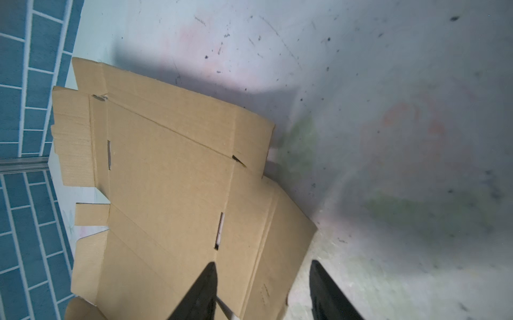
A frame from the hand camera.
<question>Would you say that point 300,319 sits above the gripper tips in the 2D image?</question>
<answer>Nope.</answer>
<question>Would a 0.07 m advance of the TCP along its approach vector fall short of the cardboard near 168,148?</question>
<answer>Yep.</answer>
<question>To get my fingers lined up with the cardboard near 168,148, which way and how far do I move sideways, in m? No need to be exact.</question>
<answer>left: 0.09</answer>
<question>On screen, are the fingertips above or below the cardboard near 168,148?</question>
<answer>Below.</answer>
